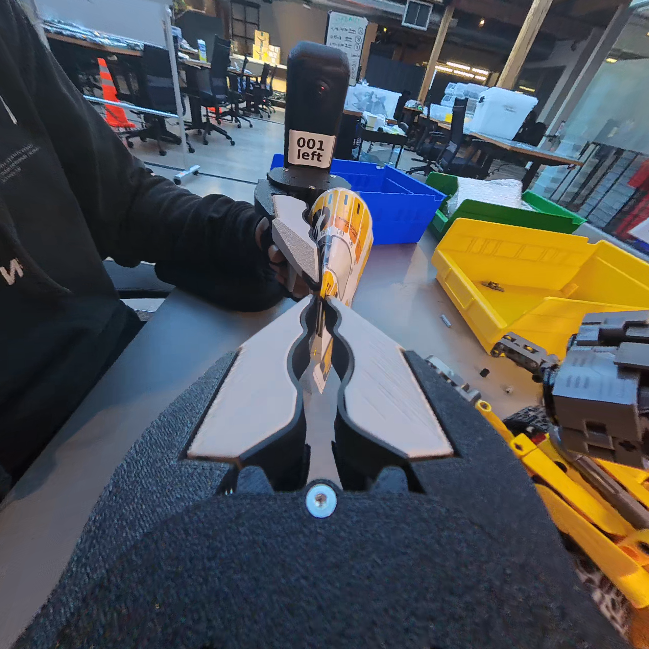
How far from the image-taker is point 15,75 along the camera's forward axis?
20.6cm

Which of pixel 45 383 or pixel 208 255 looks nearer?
pixel 45 383

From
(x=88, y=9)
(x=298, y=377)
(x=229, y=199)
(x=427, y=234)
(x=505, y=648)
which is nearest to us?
(x=505, y=648)

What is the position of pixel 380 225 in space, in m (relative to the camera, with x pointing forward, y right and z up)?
(0.518, 0.106, 0.188)

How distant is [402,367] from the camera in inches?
3.47

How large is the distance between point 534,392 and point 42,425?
45.2cm

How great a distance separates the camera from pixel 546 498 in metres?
0.127

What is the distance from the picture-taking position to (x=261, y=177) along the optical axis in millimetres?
3027

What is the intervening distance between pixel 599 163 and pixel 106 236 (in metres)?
6.205

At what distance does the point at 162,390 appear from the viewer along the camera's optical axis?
24.0 centimetres

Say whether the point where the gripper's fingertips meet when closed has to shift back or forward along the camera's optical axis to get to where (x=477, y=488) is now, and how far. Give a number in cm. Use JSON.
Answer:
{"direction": "back", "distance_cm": 9.5}

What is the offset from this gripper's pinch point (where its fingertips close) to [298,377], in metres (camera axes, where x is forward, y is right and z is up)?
(-0.049, -0.010, -0.034)

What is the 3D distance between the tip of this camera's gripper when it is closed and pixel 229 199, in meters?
0.262

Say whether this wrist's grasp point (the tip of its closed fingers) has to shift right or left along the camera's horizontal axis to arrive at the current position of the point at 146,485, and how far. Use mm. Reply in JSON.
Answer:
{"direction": "left", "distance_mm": 38}

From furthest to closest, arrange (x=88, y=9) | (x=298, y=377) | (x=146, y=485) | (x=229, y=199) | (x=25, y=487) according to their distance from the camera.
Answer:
(x=88, y=9) > (x=229, y=199) > (x=25, y=487) > (x=298, y=377) > (x=146, y=485)

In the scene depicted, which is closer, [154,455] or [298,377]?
[154,455]

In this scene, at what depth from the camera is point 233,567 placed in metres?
0.043

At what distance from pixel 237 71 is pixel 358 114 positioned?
3528 millimetres

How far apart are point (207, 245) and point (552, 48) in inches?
317.41

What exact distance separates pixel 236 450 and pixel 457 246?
18.97 inches

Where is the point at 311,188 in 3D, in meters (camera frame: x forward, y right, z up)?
(0.220, -0.011, 0.110)

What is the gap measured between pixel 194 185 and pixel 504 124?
11.833ft

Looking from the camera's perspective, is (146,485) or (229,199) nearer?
(146,485)

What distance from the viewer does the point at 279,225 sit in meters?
0.179

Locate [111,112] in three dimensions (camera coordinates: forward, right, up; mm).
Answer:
(3229, -2524, 2515)

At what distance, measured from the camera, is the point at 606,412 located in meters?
0.106

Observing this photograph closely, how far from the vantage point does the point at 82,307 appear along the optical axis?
232mm
